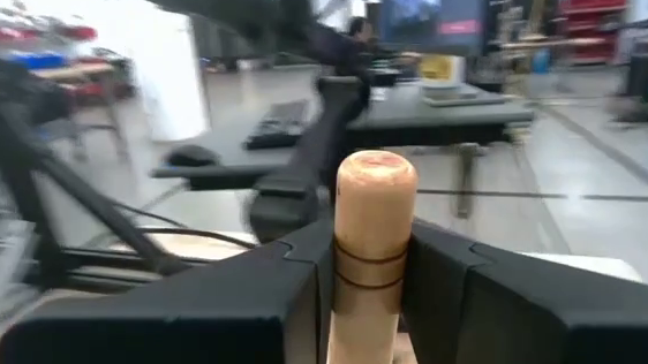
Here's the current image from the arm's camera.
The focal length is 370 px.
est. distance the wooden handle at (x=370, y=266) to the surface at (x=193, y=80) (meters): 4.41
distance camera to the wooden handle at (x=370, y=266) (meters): 0.09
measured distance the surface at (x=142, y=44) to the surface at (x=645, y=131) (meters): 5.23
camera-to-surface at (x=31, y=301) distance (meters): 0.51
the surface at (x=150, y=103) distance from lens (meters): 3.97
